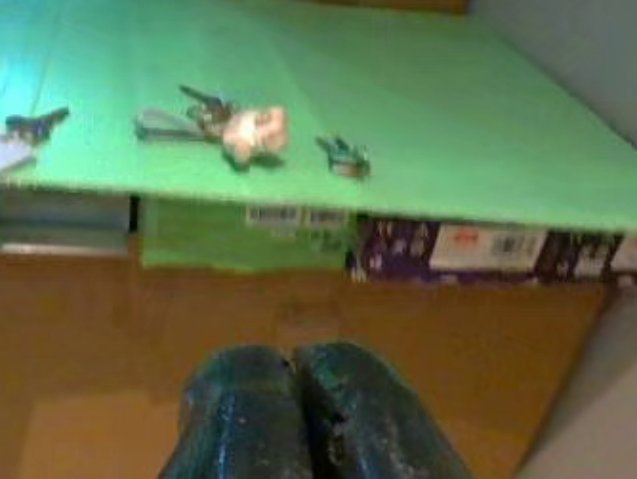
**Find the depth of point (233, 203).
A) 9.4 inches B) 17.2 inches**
B) 17.2 inches

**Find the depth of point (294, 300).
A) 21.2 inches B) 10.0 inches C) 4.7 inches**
A) 21.2 inches

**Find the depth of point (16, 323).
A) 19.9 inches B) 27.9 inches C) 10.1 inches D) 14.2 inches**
A) 19.9 inches

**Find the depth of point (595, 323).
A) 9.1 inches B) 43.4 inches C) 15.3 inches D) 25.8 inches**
D) 25.8 inches

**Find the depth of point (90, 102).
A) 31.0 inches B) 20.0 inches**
B) 20.0 inches

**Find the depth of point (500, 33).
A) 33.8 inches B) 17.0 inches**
A) 33.8 inches

